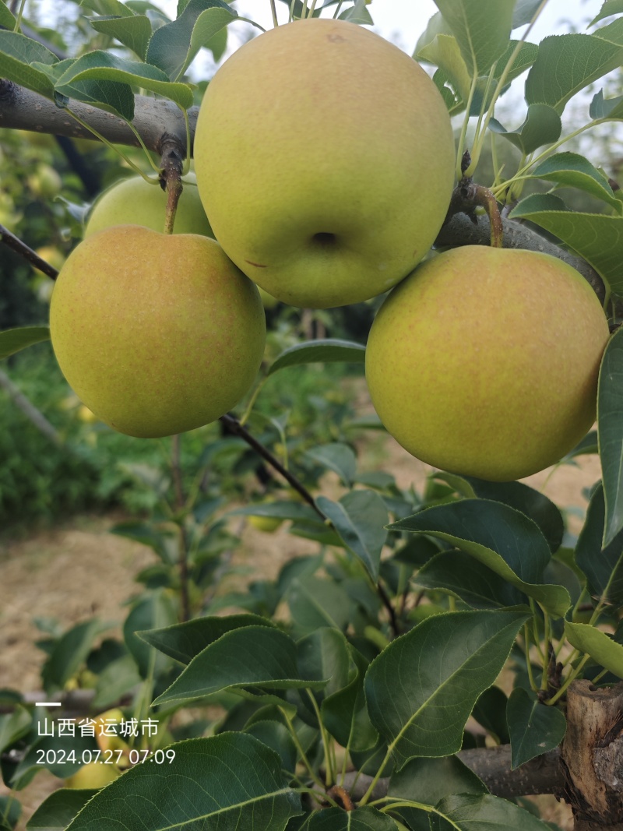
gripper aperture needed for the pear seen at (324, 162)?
Approx. 0.077 metres
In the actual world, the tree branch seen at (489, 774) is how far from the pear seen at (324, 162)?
Approx. 0.224 metres
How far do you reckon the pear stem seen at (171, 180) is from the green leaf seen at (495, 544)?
Approx. 0.176 metres
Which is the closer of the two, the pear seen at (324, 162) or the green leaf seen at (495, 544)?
The pear
